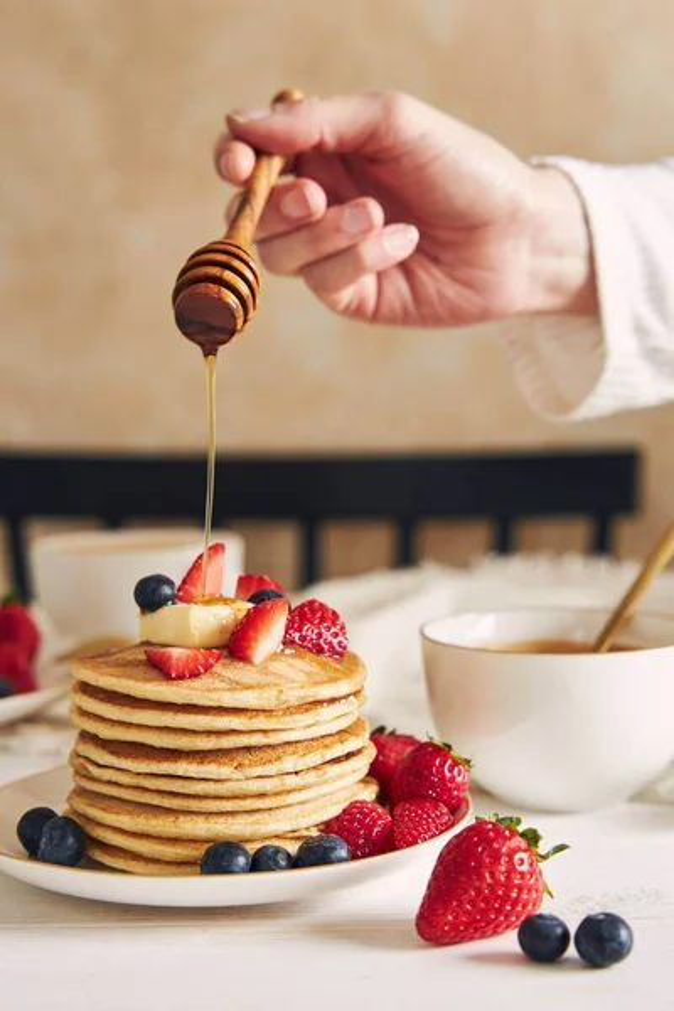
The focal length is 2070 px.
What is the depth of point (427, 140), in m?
1.023
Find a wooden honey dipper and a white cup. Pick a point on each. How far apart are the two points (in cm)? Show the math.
Wooden honey dipper: at (228, 267), depth: about 70.8 cm
White cup: at (113, 575), depth: about 105.1 cm
Difference in the image plane: about 14.0 cm
Depth difference = 105.1 - 70.8 = 34.3 cm
Straight-line distance = sqrt(difference in the image plane^2 + depth difference^2) = sqrt(14.0^2 + 34.3^2) = 37.0 cm
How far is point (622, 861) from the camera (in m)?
0.717
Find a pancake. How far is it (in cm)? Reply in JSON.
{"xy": [216, 823], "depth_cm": 67.6}
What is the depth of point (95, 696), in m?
0.702
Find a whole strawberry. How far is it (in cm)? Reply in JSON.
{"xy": [484, 882], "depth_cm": 63.0}
